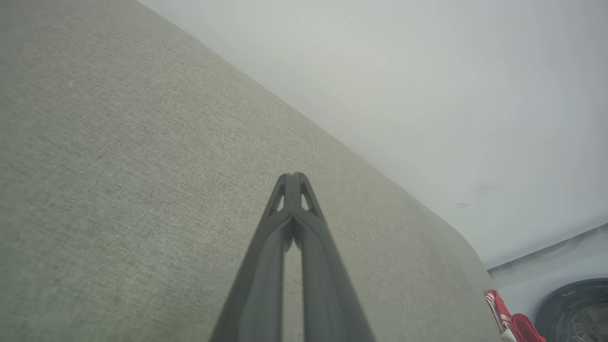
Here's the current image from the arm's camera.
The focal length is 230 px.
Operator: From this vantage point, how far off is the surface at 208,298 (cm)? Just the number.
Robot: 16.0
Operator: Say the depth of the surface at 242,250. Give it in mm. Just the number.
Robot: 194
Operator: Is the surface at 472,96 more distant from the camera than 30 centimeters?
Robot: yes
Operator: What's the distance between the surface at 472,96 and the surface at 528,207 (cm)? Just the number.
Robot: 54.8
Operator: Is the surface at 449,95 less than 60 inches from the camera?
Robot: yes
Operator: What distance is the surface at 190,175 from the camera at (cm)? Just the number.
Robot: 20.5
